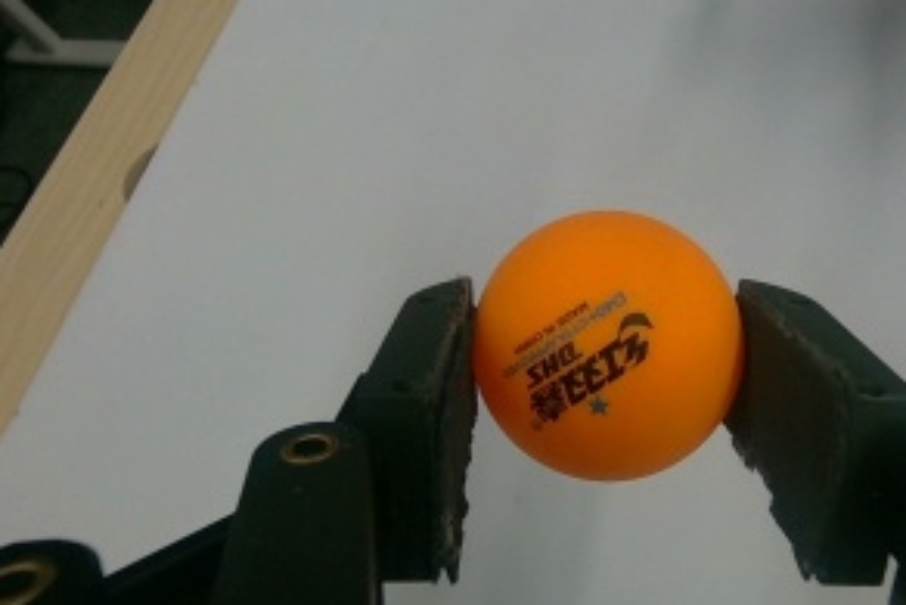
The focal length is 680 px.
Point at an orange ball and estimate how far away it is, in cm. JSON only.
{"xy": [609, 345], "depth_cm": 7.7}
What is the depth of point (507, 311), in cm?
8.4
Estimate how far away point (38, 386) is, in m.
0.318
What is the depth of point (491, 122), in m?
0.338
